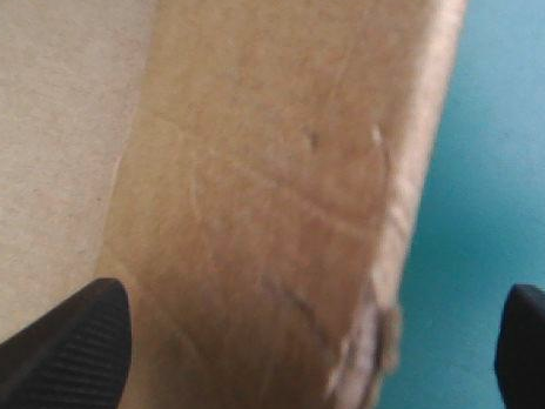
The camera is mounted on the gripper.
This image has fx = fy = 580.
Question: what is distance of the surface at x=519, y=374 to the camera
Roughly is fine.
Answer: 0.11 meters

Question: How far back from the lens is the surface at x=7, y=1? Roughly is fine.
Answer: 0.20 meters

Question: how far away is the surface at x=412, y=348 from the camera in this shot
Roughly is fine.
Answer: 0.19 meters

